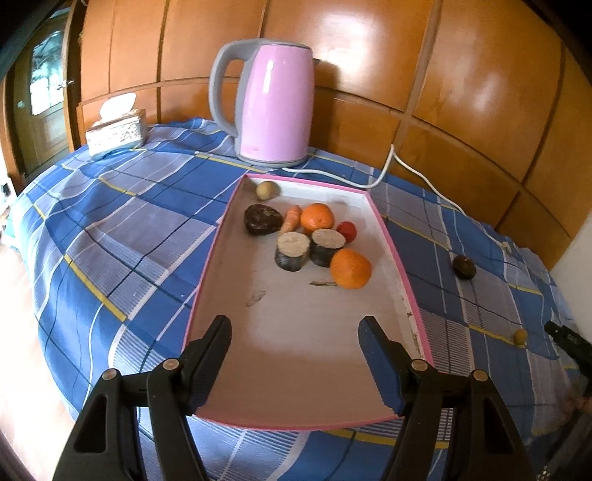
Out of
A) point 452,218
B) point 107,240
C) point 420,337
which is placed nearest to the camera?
point 420,337

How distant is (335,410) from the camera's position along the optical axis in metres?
0.138

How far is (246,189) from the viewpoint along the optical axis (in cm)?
30.8

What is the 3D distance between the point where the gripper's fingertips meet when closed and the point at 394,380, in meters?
0.074

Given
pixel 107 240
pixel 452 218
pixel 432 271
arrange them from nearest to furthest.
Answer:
pixel 107 240
pixel 432 271
pixel 452 218

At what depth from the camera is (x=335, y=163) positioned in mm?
450

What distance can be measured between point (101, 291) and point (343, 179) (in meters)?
0.409

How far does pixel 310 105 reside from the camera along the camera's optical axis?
0.343 m

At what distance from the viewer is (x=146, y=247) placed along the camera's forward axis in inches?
8.66

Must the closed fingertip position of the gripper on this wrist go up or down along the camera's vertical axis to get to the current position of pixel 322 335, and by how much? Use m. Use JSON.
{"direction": "down", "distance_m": 0.030}

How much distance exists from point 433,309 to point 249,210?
9.70 inches

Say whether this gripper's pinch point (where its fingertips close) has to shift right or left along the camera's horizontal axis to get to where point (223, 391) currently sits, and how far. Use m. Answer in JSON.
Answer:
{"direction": "left", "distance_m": 0.050}

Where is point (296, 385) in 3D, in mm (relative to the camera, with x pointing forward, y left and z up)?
(150, -2, -95)

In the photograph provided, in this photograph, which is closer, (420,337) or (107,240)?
(420,337)

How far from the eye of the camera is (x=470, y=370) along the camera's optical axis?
171mm

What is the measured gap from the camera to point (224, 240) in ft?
0.753

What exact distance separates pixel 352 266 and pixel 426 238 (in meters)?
0.220

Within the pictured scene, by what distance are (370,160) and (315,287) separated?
1.383 ft

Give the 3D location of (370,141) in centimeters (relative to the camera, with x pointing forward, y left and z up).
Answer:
(46.8, -18.1, 27.7)

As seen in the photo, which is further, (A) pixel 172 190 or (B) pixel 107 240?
(A) pixel 172 190

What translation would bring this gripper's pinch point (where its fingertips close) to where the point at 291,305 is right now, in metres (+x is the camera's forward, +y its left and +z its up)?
(0.069, 0.002, -0.008)

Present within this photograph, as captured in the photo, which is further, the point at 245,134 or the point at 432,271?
the point at 245,134

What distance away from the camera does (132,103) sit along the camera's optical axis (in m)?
0.381

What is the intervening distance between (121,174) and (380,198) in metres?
0.513

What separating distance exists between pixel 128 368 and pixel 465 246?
0.528m

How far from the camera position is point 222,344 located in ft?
0.307

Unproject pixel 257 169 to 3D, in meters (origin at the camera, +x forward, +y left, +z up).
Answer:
(0.375, 0.064, 0.155)
